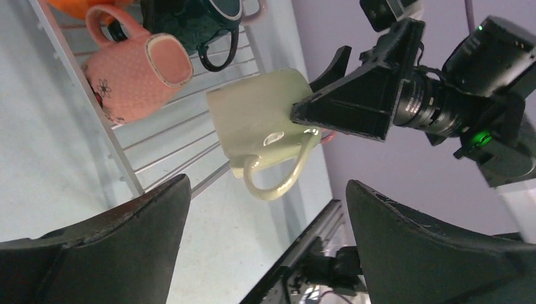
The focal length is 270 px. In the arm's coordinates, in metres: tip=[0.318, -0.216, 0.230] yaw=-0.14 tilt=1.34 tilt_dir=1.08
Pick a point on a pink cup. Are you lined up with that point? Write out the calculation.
Pink cup: at (138, 69)
Going straight down, the gripper lands at: (80, 204)
Error right in the picture ~ -0.026 m, ignoring height (the point only appears right of the landing spot because of the viewpoint)
Error up in the picture ~ 0.095 m
Picture right, in the arm's axes = (cos(yaw), sin(yaw)) = (cos(-0.14), sin(-0.14)) = (0.990, -0.140)
Picture up, in the arm's axes = (-sin(yaw), cos(yaw)) = (0.140, 0.990)
Move = error right * picture right + error up * picture up = -0.026 * (0.990, -0.140) + 0.095 * (0.140, 0.990) = (-0.012, 0.098) m
Target = tip + move = (0.318, -0.216) + (-0.012, 0.098) = (0.306, -0.118) m
Distance to move = sqrt((-0.012)**2 + 0.098**2) = 0.099 m
Lined up (within 0.02 m)? 0.099 >= 0.02, so no
